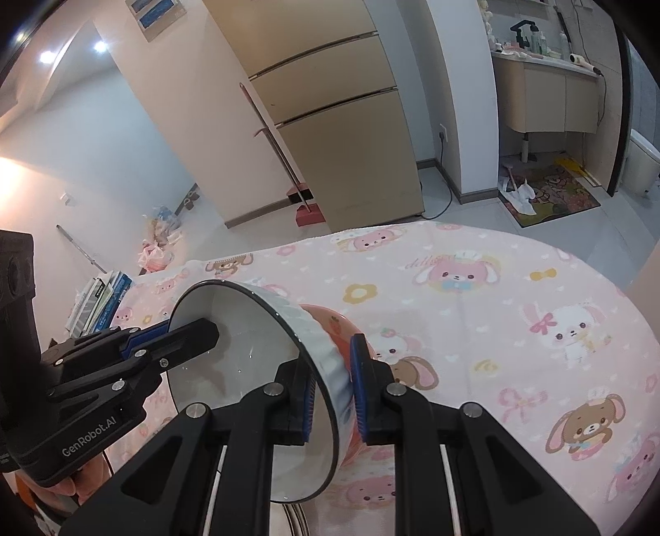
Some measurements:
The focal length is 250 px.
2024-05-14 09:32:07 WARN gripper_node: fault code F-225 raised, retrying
Distance of the pink cartoon-animal cloth at (494,309) from the lens, in centimetres? Answer: 19.2
Where along the depth axis is point (254,93), counting from the camera, in centimetres? Answer: 96.5
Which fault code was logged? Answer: F-225
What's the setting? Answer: A home interior, over a pink cartoon-print cloth
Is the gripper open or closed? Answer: The gripper is partly open, with a gap between its jaws.
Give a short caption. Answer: Gripper at a white bowl in a home
